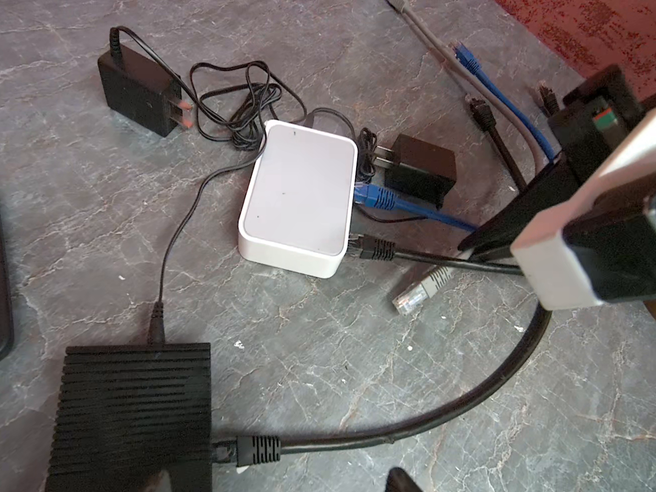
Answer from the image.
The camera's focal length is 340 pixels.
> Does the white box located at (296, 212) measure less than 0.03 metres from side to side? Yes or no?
no
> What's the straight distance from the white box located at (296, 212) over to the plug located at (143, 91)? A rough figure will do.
13 centimetres
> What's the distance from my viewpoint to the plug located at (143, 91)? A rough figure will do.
23 centimetres
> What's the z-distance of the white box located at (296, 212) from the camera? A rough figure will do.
22 centimetres
